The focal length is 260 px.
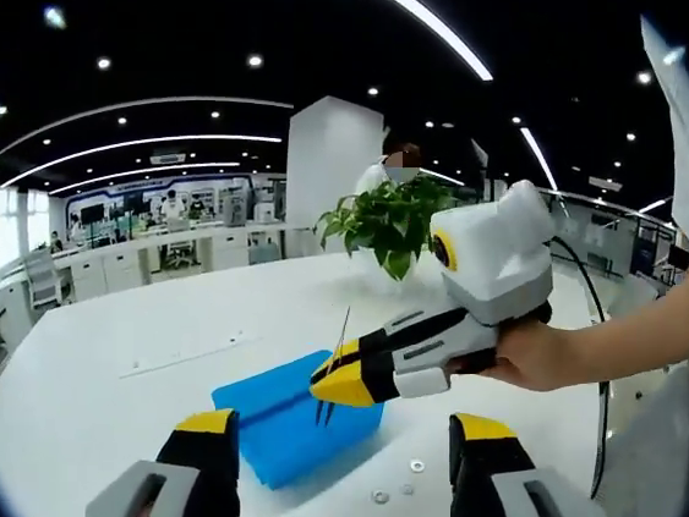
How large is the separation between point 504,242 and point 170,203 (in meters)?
5.328

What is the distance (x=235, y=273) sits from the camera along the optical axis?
35.08 inches

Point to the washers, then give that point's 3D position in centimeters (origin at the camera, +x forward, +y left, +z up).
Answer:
(416,466), at (19.4, -7.6, -21.2)

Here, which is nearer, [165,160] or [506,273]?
[506,273]

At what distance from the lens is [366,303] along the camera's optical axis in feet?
2.121

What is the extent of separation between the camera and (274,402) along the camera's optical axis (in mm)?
277

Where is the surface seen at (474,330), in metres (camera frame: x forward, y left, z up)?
(0.133, -0.076, -0.041)

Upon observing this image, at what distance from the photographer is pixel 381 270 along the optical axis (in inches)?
28.92

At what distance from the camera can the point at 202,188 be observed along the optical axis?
474.1 cm

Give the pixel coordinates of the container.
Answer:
[288,427]

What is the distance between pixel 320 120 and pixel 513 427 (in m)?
3.314

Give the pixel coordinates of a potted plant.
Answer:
[388, 224]

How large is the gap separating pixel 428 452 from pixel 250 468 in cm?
19.4

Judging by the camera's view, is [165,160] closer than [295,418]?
No

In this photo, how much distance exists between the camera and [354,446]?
0.225m

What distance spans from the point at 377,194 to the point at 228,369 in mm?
562

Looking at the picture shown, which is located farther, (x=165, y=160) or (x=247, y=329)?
(x=165, y=160)

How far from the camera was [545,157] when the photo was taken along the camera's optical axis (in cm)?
338.2

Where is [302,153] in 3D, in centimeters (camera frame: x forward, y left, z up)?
(319.4, 54.6, 141.0)

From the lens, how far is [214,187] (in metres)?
4.909
